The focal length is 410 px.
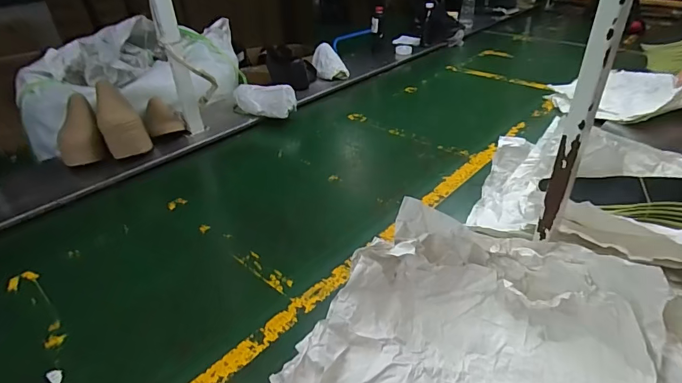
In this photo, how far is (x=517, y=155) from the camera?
2.657ft

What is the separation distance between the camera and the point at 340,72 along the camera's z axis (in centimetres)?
143.3

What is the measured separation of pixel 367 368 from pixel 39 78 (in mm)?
1210

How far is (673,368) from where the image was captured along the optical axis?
415 mm

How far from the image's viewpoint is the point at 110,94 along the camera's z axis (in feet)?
3.363

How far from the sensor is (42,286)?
0.711m

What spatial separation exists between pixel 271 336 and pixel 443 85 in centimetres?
116.5

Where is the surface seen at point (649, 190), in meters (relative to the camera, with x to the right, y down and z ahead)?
(0.511, -0.002, 0.678)

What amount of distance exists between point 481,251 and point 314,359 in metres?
0.260

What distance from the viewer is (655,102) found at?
3.806 feet

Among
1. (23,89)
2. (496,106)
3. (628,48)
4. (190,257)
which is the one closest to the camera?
(190,257)

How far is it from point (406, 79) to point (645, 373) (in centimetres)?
128.2

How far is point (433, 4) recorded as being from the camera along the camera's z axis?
174.6 cm

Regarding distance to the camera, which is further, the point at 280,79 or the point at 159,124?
the point at 280,79

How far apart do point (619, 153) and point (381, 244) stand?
1.696ft

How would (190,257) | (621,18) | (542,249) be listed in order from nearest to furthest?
(621,18) → (542,249) → (190,257)

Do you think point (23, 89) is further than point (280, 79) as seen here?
No

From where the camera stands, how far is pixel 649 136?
111.9 cm

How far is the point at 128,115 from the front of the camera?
1043mm

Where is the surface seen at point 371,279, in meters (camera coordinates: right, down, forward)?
(0.037, 0.107, 0.500)

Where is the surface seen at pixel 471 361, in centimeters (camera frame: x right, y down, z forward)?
(15.2, 19.8, 47.9)

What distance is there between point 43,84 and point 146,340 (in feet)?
2.586

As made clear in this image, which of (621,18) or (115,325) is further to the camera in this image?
(115,325)
